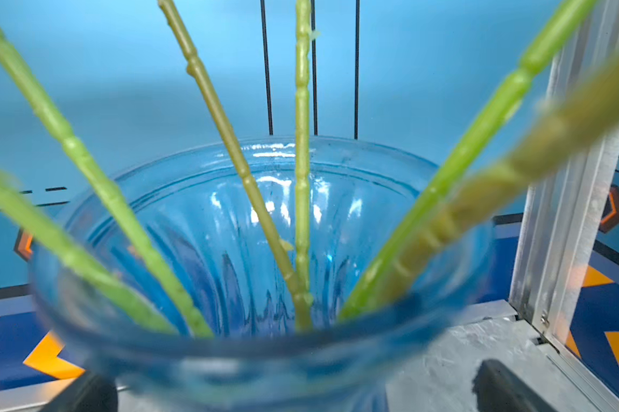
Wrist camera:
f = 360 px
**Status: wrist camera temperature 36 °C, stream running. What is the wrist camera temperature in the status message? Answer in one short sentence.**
The wrist camera temperature is 36 °C.

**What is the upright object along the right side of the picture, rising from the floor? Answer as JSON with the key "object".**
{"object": "metal post"}

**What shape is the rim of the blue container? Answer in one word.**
Round

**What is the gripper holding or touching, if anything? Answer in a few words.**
Nothing that can be seen

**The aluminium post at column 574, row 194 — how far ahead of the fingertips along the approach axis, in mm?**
222 mm

